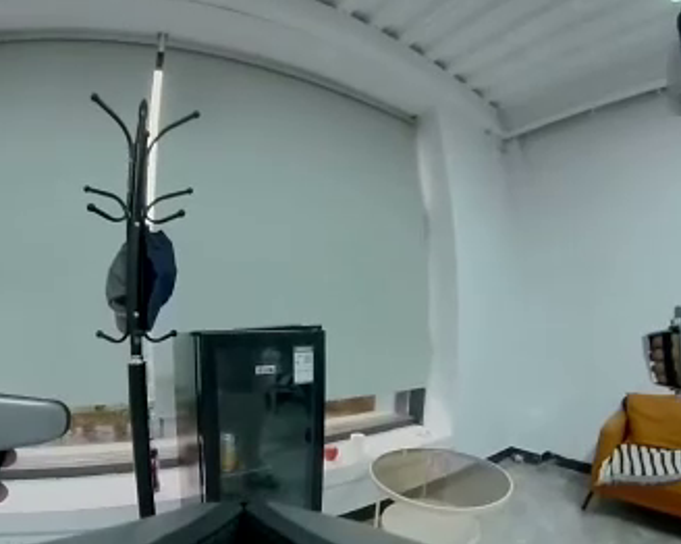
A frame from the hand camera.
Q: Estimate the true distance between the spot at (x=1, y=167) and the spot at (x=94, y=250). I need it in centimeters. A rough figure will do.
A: Best guess: 57 centimeters.
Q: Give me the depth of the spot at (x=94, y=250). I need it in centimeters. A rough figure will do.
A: The depth is 101 centimeters.
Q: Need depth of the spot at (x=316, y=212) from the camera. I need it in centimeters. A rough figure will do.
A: Close to 167 centimeters.
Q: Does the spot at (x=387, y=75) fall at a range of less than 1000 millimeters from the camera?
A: No.
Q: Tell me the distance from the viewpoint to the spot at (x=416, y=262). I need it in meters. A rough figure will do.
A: It's roughly 2.07 meters from the lens.
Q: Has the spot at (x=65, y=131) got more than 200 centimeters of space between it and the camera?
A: No.
